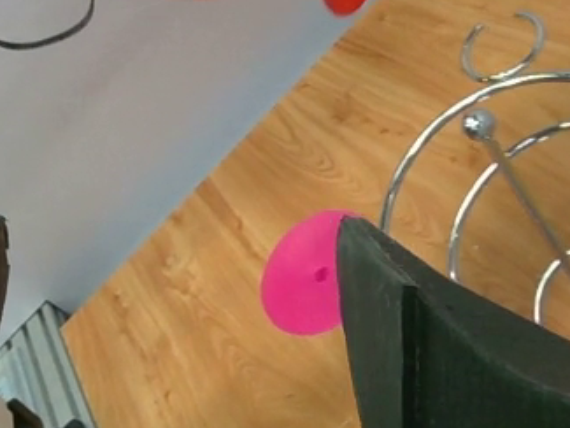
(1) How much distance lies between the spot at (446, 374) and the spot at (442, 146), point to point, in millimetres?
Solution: That's roughly 677 mm.
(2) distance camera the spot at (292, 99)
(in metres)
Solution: Maybe 0.918 m.
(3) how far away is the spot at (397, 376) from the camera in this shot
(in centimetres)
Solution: About 10.7 cm from the camera.
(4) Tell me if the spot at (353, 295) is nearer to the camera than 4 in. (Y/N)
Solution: N.
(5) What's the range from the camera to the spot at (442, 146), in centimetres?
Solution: Its depth is about 74.7 cm.
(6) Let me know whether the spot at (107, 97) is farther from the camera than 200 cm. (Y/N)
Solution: N.
